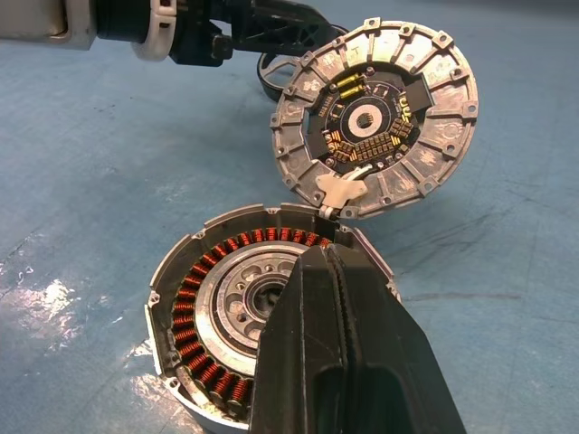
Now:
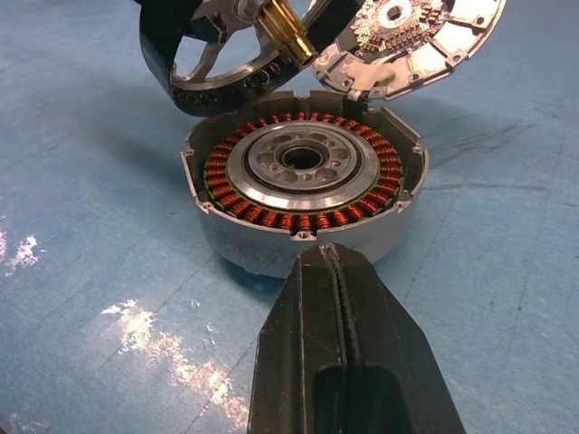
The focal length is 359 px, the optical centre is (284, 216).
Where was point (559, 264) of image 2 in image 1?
[535, 398]
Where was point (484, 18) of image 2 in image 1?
[454, 146]
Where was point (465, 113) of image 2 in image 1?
[440, 197]
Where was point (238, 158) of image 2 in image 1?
[206, 301]
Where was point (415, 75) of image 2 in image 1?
[387, 199]
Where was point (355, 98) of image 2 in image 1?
[327, 215]
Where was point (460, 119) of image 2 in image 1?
[436, 206]
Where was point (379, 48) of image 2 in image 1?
[350, 157]
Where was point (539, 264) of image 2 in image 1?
[515, 399]
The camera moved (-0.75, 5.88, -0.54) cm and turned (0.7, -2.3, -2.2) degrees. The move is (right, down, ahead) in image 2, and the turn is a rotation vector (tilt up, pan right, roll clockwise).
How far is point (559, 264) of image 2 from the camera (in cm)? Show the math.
Match in image 1: (535, 398)
Lens distortion: small
Corrected for the turn = (535, 398) rotated by (-0.7, 2.3, 2.2) degrees = (551, 419)
Disparity in y = 419 − 264 = 155 px
Pixels from centre = 419 − 216 = 203 px
Depth = (focal length × move down − pixels from centre × move ahead) / disparity = (359 × 5.88 − 203 × (-0.54)) / 155 = (2110.92 − (-109.62)) / 155 = 2220.54 / 155 = 14.3 cm
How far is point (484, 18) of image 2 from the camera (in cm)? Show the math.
Match in image 1: (454, 146)
Lens distortion: small
Corrected for the turn = (454, 146) rotated by (-0.7, 2.3, 2.2) degrees = (474, 156)
Disparity in y = 156 − 18 = 138 px
Pixels from centre = 156 − 216 = -60 px
Depth = (focal length × move down − pixels from centre × move ahead) / disparity = (359 × 5.88 − (-60) × (-0.54)) / 138 = (2110.92 − 32.4) / 138 = 2078.52 / 138 = 15.1 cm
